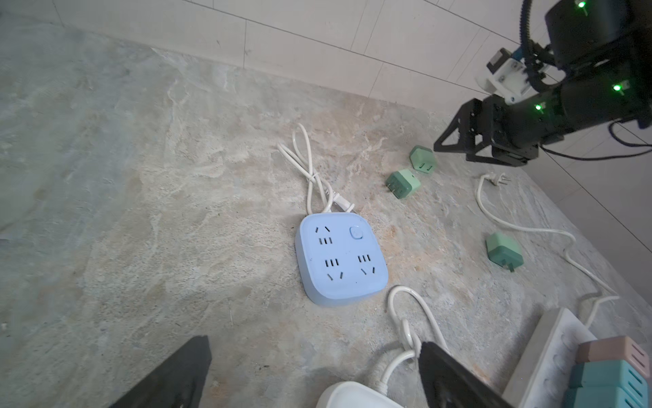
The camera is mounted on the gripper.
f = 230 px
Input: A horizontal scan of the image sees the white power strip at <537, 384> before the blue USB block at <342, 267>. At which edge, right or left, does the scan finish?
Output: left
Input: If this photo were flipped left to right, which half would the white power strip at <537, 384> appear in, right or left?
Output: left
